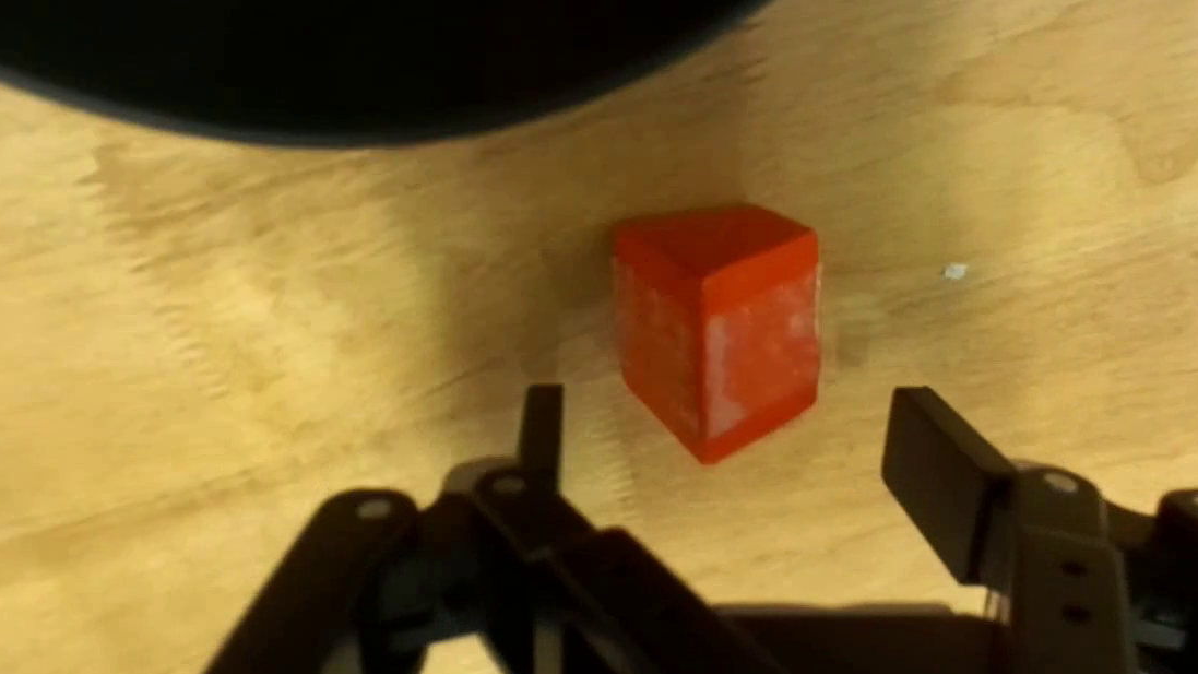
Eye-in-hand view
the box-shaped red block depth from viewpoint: 14.2 cm.
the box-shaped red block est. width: 4.3 cm.
